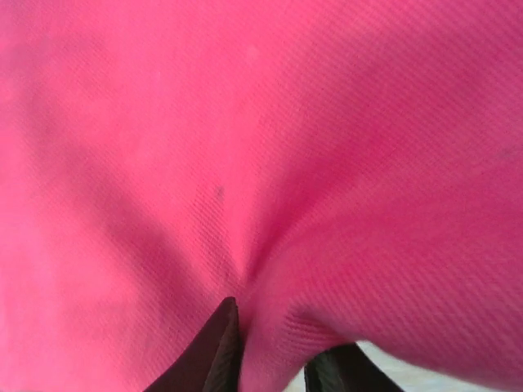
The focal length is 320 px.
<question>Between the cloth seen at (261, 147) and pixel (220, 163), how far is it (centimetres)?</question>
<answer>1.6 centimeters</answer>
<question>I'd like the distance from the camera to the cloth seen at (261, 147). Answer in centimetres.</question>
<answer>9.7 centimeters</answer>
<question>Which is more close to camera, pixel (152, 84) or pixel (290, 52)?</question>
<answer>pixel (290, 52)</answer>
<question>I want to know how far pixel (290, 52) is from pixel (35, 200). Answer in centimetres.</question>
<answer>11.8 centimeters</answer>
<question>How far away does pixel (220, 163) sit from the point where this was shot (centimetres)?</question>
<answer>10.5 centimeters</answer>
<question>Find the distance between pixel (115, 44) and the camera. Answer in centimetres.</question>
<answer>11.9 centimeters</answer>
<question>how far away is pixel (131, 176) from the camera in this shot
Answer in centimetres.</question>
<answer>11.7 centimeters</answer>
